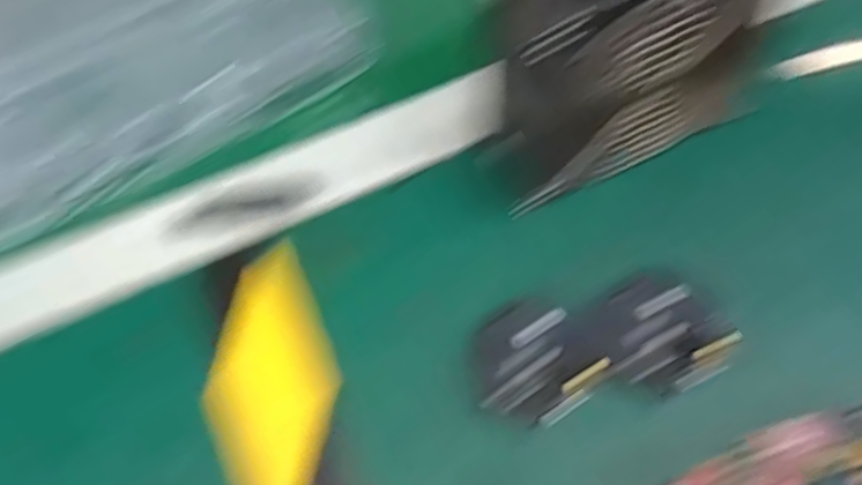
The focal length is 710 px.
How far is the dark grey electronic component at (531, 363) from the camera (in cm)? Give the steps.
Endpoints: (472, 362), (608, 362)
Physical size ~ 5.9 cm
Apparent size = 608 - 472 = 136 px
Distance = focal length * physical size / apparent size = 710 * 5.9 / 136 = 30.8 cm
